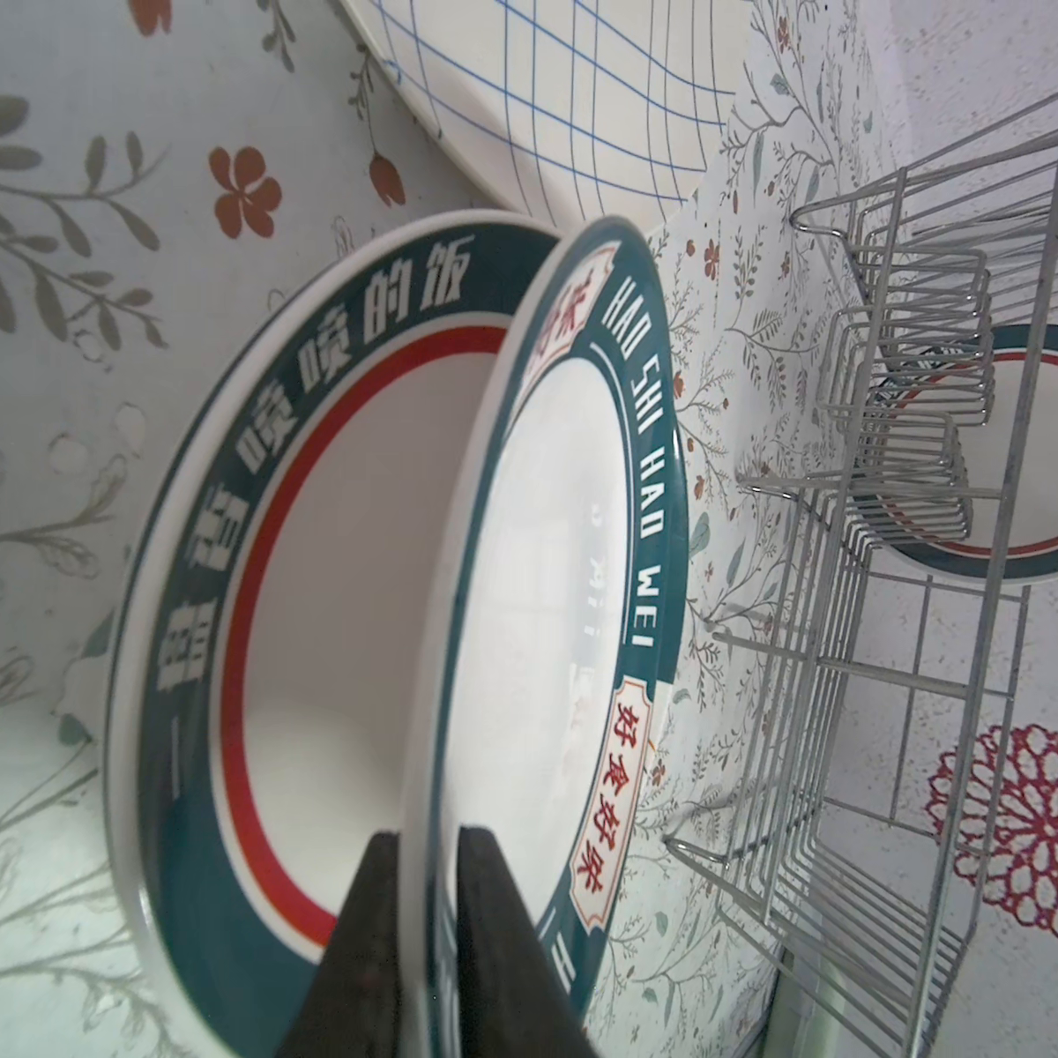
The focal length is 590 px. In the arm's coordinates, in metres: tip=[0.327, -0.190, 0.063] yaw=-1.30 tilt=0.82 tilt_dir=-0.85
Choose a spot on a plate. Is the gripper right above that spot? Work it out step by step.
Plate: at (574, 100)
Going straight down, the gripper lands at: (306, 759)
Gap right in the picture ≈ 0.105 m
Gap up in the picture ≈ 0.158 m
Picture right, in the arm's axes = (cos(yaw), sin(yaw)) = (cos(-1.30), sin(-1.30)) = (0.267, -0.964)
Picture up, in the arm's axes = (-sin(yaw), cos(yaw)) = (0.964, 0.267)
Move = gap right * picture right + gap up * picture up = 0.105 * (0.267, -0.964) + 0.158 * (0.964, 0.267) = (0.180, -0.059) m
New position = tip + move = (0.327, -0.190) + (0.180, -0.059) = (0.507, -0.249) m
Length of the move = sqrt(0.180^2 + (-0.059)^2) = 0.189 m
Lined up (within 0.02 m)? 0.189 >= 0.02, so no
